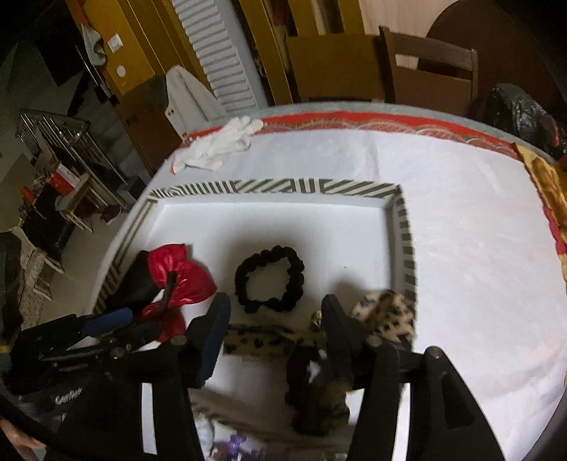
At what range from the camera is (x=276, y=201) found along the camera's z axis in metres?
0.248

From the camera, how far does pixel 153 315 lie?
191 millimetres

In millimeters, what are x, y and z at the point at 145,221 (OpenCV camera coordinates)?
(-191, -32, 281)

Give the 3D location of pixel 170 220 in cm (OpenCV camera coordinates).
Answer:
(-15.1, -3.2, 28.9)

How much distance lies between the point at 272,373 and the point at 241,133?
1.236 ft

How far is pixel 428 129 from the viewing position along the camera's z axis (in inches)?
10.60

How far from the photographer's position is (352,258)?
0.192 meters

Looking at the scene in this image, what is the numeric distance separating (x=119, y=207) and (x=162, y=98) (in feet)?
5.549

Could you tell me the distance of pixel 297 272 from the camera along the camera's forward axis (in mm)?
190

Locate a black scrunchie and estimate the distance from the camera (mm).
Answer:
(270, 280), 202 mm

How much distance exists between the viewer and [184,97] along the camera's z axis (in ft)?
2.217

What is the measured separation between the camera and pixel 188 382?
0.063 m

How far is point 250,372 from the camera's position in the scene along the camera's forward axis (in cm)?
16.0

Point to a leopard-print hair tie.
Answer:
(388, 316)

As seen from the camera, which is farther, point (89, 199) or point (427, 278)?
point (89, 199)

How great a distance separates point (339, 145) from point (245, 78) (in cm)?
77.0

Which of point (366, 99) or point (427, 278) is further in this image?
point (366, 99)

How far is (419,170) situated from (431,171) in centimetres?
1.9

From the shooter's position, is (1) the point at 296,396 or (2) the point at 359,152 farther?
(2) the point at 359,152
